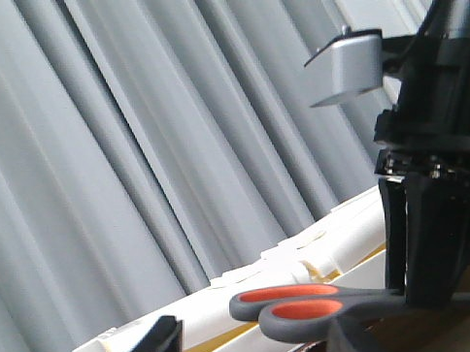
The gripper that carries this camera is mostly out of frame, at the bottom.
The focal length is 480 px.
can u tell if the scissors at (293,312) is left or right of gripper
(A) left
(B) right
B
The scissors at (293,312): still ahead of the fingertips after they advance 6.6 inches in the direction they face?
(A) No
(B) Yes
A
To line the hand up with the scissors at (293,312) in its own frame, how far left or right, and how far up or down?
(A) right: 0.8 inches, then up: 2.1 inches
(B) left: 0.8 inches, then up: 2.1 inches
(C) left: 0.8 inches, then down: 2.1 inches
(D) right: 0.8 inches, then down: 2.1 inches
D
